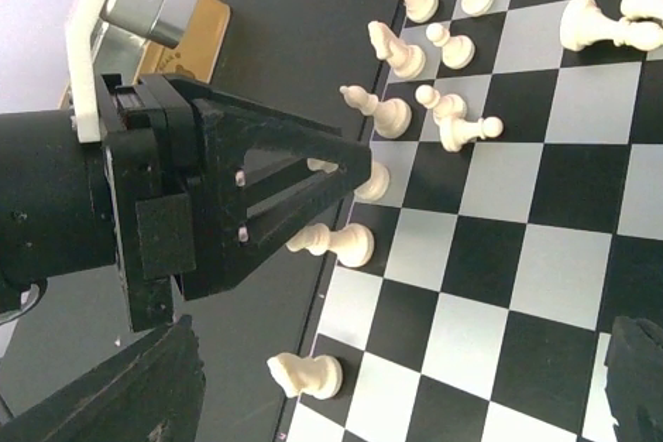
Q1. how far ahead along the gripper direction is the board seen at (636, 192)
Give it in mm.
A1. 87

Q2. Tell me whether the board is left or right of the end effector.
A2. right

